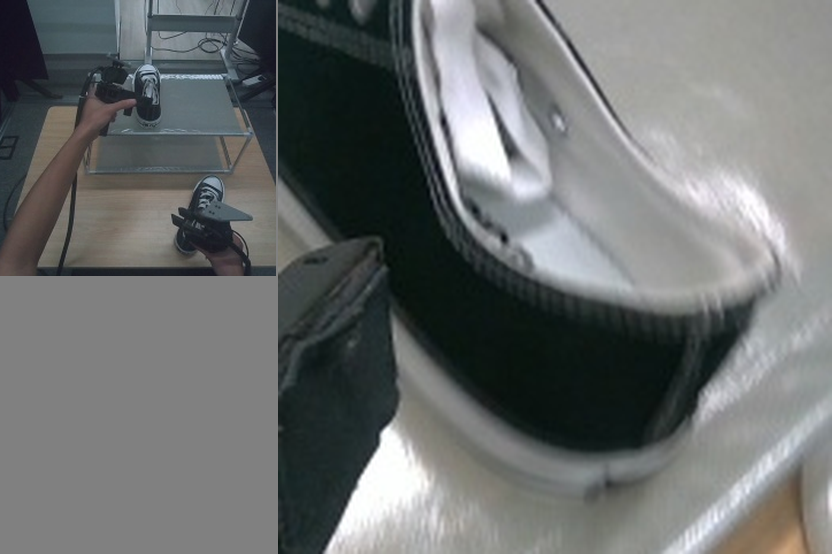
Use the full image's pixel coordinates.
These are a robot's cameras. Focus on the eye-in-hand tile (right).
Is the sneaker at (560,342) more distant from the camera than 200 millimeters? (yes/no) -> no
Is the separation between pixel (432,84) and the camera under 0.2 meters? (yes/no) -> yes
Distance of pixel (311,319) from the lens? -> I'd estimate 8 centimeters.
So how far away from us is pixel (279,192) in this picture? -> Estimated at 18 centimeters.
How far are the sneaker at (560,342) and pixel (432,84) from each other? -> Close to 7 centimeters.
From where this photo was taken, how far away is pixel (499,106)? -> Depth: 18 centimeters.
